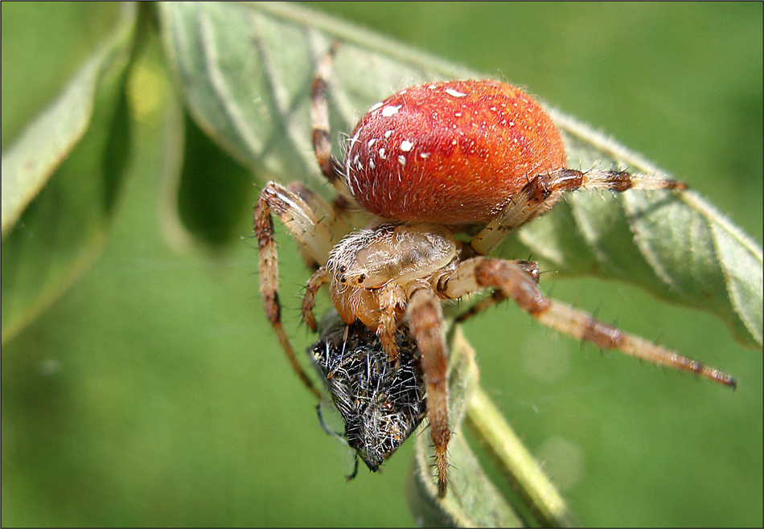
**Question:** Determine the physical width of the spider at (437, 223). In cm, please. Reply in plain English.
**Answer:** Around 2.6 centimetres, I'd say.

